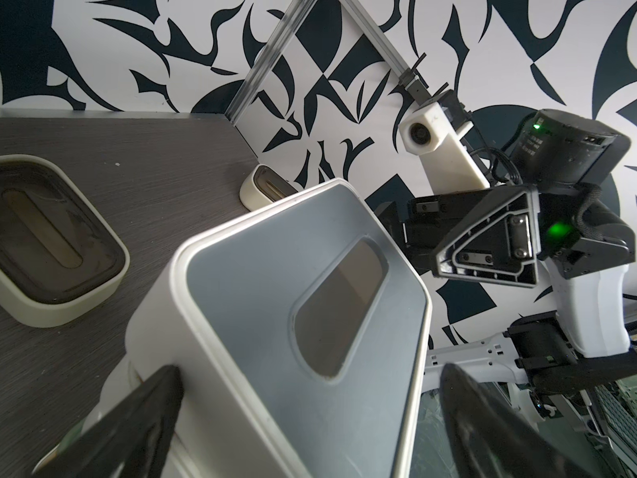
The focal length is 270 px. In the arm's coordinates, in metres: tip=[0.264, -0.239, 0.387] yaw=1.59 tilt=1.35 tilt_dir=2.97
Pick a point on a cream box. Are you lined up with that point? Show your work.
Cream box: at (26, 236)
Spot straight below the gripper: (291, 387)
Error right in the image ≈ -0.176 m
Error up in the image ≈ 0.184 m
Image right, in the arm's axes = (cos(yaw), sin(yaw)) = (cos(1.59), sin(1.59)) = (-0.019, 1.000)
Image up, in the arm's axes = (-sin(yaw), cos(yaw)) = (-1.000, -0.019)
Move = error right × image right + error up × image up = -0.176 × (-0.019, 1.000) + 0.184 × (-1.000, -0.019) = (-0.181, -0.179) m
Target = tip + move = (0.264, -0.239) + (-0.181, -0.179) = (0.083, -0.418) m
Length of the move = √((-0.181)² + (-0.179)²) = 0.255 m
Lined up (within 0.02 m)? 0.255 ≥ 0.02, so no
